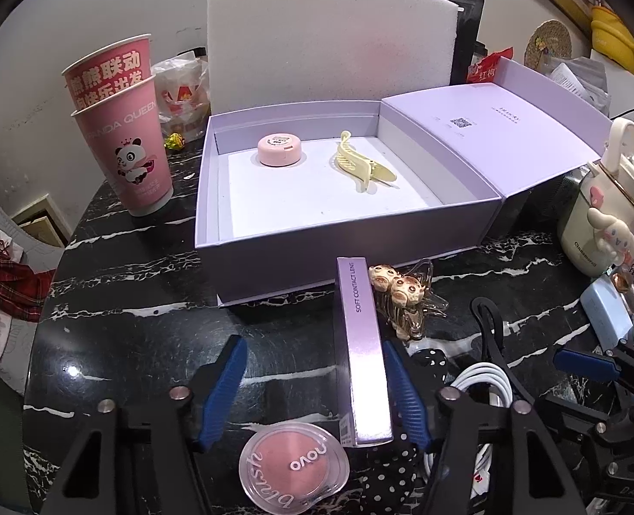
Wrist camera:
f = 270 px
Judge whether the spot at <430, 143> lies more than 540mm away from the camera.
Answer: no
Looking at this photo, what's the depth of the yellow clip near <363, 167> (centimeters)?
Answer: 25.0cm
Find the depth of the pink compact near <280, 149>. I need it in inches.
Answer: 10.3in
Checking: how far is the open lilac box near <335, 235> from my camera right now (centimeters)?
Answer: 14.8cm
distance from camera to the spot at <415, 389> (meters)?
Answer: 0.078m
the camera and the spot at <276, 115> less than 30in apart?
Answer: yes
